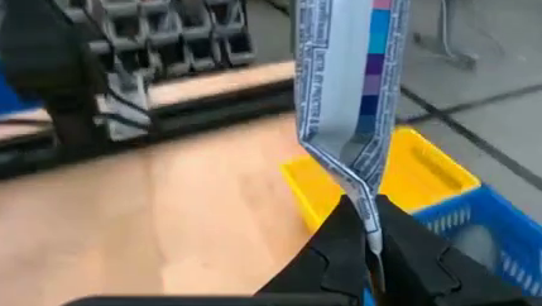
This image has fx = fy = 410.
1. need distance the spot at pixel [470, 214] to the yellow plastic bin at [421, 172]
In millimetres, please.
about 85 millimetres
2. What's the range from the camera to the blue plastic bin at [508, 243], in millimetres?
about 310 millimetres
3. Distance from camera: which is greater, the yellow plastic bin at [421, 172] or the spot at pixel [164, 134]?
the spot at pixel [164, 134]
4. Quick one: the spot at pixel [367, 63] or the spot at pixel [484, 144], which is farther out from the camera?
the spot at pixel [484, 144]
5. Measure the straight-line distance from the spot at pixel [484, 144] to the blue plastic bin at [508, 243]. In millimetres, please.
about 1827 millimetres
6. Taking 200 millimetres as the threshold, is the spot at pixel [470, 214] beyond it from the camera?
yep
